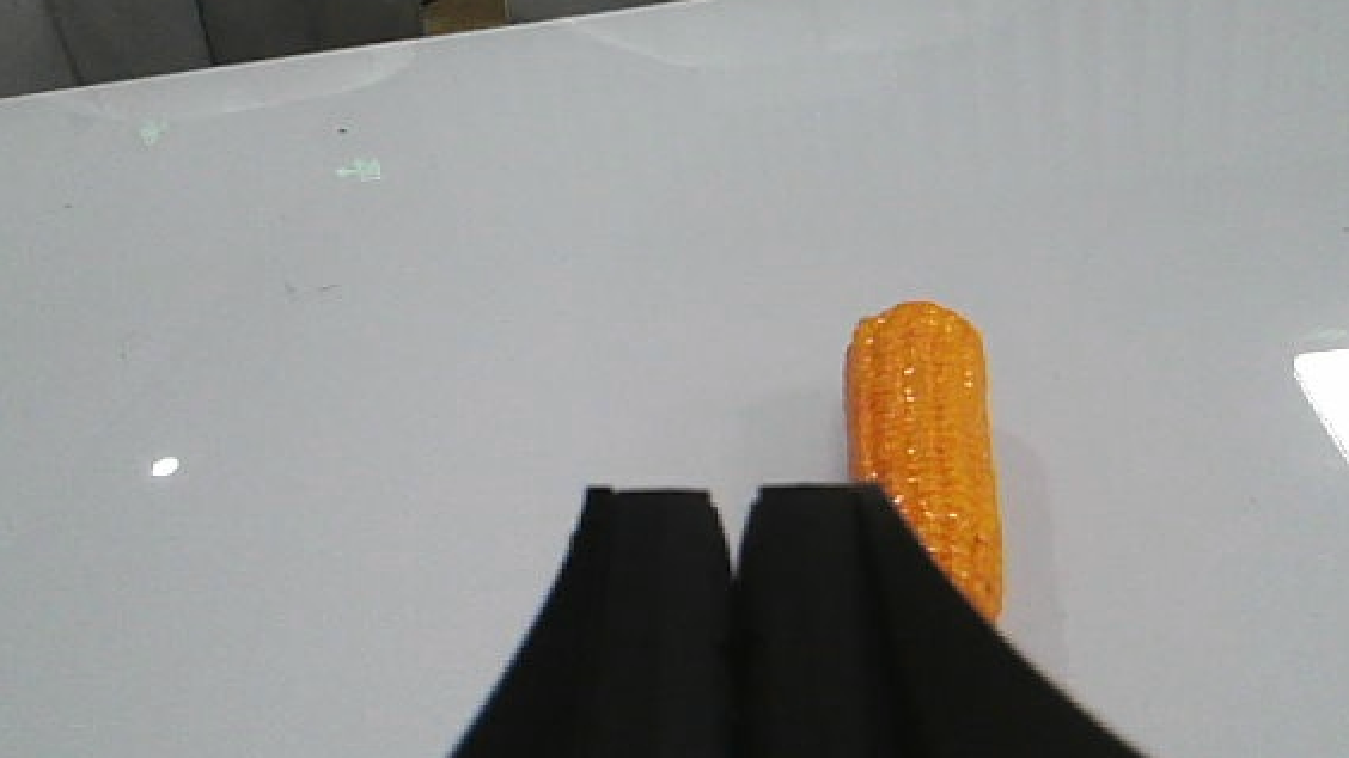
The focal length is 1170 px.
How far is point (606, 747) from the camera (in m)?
0.077
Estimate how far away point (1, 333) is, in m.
0.578
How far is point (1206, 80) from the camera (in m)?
0.616
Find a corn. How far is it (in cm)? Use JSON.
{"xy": [919, 417], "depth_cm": 34.4}
